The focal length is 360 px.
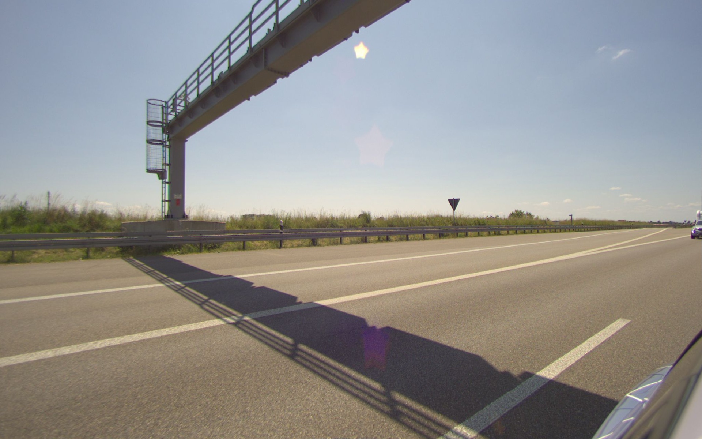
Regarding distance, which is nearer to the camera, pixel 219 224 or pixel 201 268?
pixel 201 268

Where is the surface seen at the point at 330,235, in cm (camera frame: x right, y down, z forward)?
(-88, 107, 1995)

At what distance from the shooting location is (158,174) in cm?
1735

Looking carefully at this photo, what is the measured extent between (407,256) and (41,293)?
1085 centimetres

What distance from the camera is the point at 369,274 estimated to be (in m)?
9.57

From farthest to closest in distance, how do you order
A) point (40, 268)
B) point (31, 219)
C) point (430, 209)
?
point (430, 209)
point (31, 219)
point (40, 268)

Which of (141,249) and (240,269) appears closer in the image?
(240,269)

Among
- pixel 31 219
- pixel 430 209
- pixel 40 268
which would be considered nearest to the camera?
pixel 40 268

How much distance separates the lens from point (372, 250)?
649 inches

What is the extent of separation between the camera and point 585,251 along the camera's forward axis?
642 inches

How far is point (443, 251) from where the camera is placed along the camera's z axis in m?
15.8

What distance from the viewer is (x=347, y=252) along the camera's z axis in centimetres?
1536

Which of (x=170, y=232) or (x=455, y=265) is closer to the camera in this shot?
(x=455, y=265)

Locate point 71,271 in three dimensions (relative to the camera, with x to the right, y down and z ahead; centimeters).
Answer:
(-747, 147, 987)

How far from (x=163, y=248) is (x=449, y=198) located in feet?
78.5

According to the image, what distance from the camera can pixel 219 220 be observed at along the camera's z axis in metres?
20.4

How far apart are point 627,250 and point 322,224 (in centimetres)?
1626

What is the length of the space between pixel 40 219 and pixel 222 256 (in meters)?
7.86

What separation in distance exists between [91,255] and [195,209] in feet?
21.9

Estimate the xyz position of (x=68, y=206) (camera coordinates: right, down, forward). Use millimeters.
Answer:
(-12084, -373, 15771)

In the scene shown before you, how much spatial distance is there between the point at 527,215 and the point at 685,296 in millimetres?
42365

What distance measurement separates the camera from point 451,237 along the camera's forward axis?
2706cm

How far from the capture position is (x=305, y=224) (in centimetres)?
2307
